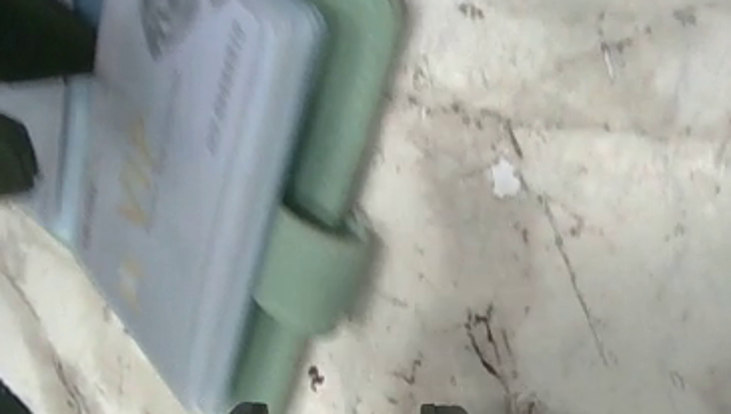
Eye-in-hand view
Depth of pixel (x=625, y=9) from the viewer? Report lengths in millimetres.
124 millimetres
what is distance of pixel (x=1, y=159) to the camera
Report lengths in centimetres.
15.7 centimetres
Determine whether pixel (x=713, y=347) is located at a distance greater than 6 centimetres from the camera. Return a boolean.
True
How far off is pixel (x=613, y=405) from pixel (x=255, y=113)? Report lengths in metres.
0.079 metres
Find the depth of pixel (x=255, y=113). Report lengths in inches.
6.2 inches
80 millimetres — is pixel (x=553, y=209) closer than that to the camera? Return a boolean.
False
